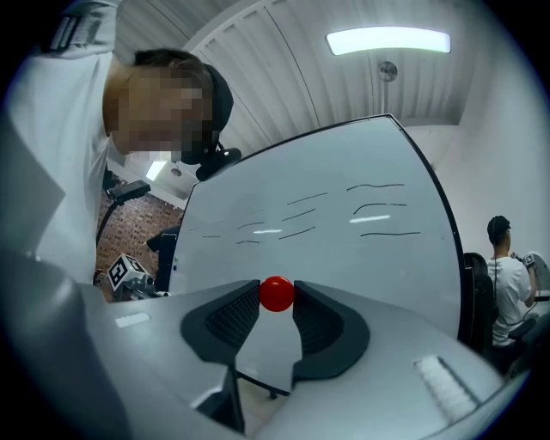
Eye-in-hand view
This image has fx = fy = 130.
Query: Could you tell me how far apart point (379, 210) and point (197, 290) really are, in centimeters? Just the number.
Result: 72.2
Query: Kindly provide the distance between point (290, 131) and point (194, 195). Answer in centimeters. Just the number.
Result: 161.7
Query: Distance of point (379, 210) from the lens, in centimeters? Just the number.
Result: 28.3
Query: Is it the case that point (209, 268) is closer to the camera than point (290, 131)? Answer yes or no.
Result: Yes.
